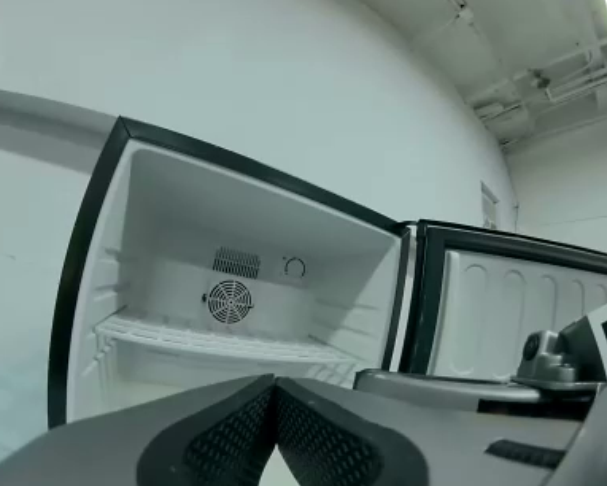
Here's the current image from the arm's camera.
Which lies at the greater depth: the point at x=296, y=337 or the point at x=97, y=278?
the point at x=296, y=337
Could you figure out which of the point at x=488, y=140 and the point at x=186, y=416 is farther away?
the point at x=488, y=140
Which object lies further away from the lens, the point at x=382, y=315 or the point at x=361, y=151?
the point at x=361, y=151
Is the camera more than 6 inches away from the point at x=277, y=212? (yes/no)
yes
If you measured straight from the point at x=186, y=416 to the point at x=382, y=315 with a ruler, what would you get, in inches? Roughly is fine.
around 12 inches
